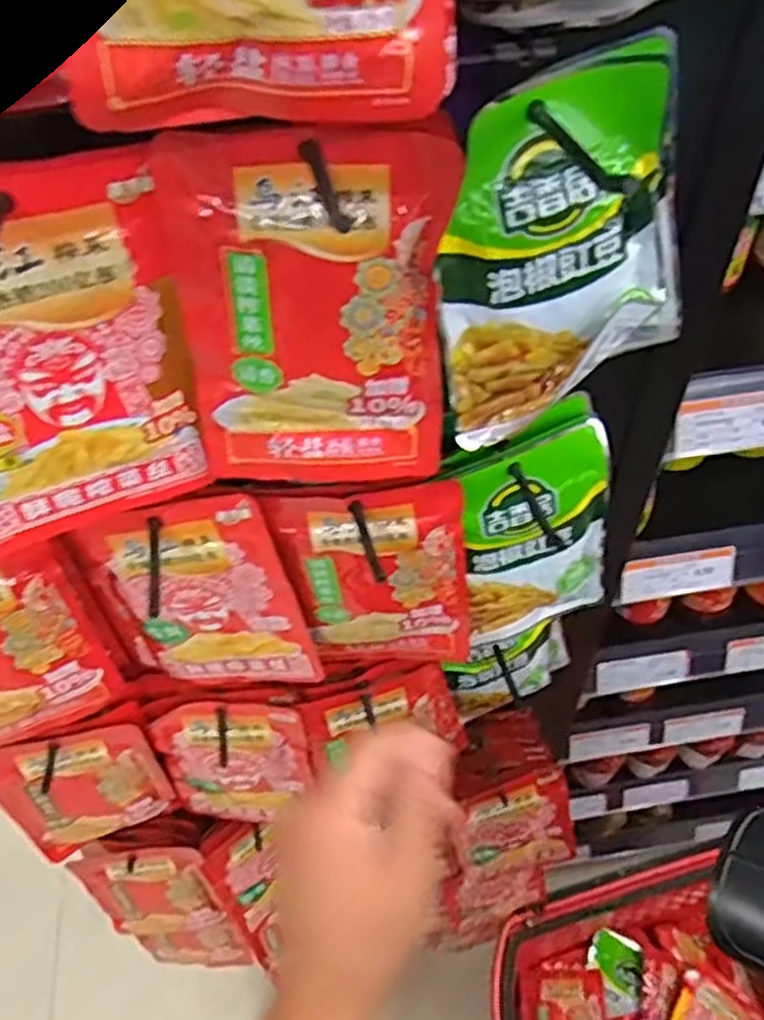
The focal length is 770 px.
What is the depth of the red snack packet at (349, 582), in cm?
46.4
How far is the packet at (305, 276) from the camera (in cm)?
32.6
